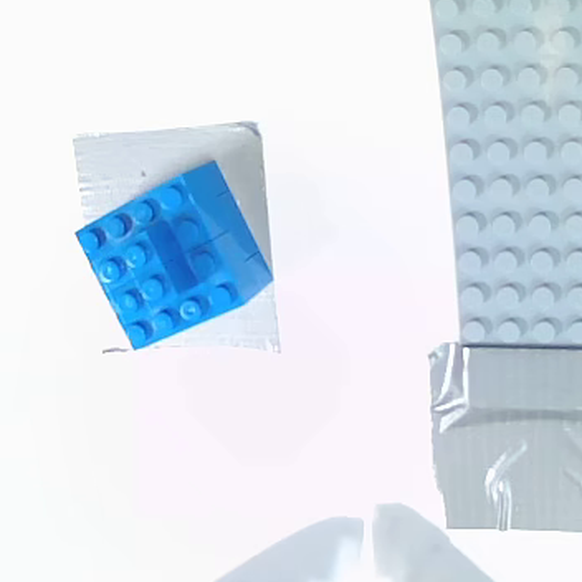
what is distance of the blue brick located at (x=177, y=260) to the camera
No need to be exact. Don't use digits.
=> twenty centimetres
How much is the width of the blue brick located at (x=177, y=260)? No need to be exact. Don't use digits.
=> four centimetres
